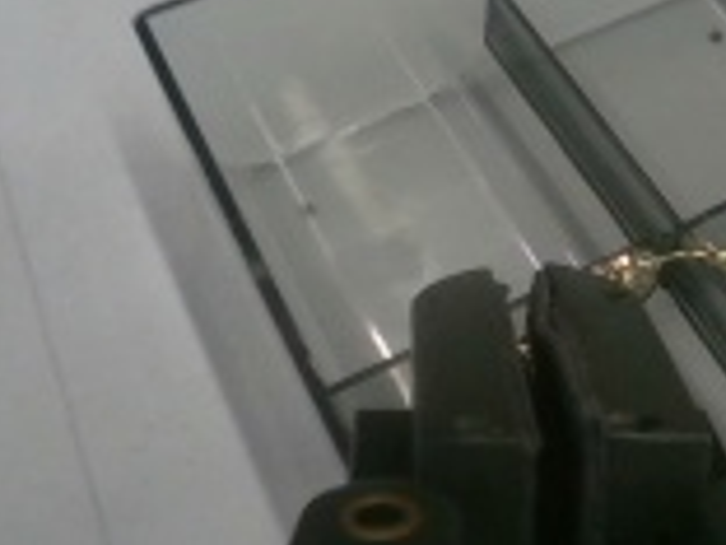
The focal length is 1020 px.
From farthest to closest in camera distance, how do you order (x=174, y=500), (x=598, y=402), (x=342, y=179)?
(x=342, y=179) > (x=174, y=500) > (x=598, y=402)

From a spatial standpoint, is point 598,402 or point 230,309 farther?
point 230,309

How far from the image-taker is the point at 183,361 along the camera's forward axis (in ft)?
0.573

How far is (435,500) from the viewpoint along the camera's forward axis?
0.072 metres

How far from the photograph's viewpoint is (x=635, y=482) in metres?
0.071

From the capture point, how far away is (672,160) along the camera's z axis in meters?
0.186

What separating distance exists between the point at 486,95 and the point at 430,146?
0.016 metres

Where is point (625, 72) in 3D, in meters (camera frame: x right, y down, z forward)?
(0.052, -0.039, 0.198)

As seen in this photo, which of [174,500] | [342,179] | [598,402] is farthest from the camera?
[342,179]

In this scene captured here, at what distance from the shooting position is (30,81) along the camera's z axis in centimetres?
21.1

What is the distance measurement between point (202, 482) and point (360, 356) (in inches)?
1.29

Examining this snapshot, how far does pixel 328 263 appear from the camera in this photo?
0.594ft

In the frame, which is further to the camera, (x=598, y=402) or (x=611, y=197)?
(x=611, y=197)

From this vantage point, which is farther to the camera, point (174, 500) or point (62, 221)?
point (62, 221)

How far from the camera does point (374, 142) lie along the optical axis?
0.193m

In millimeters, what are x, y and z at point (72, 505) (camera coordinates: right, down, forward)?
(-46, 37, 163)

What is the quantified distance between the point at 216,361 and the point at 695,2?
0.397 feet

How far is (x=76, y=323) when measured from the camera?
181 mm

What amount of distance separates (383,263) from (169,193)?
0.145 ft

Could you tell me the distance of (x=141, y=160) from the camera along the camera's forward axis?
0.649 ft

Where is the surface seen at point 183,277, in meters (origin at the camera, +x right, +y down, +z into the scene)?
(-0.032, 0.001, 0.184)

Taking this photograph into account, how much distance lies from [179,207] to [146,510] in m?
0.058
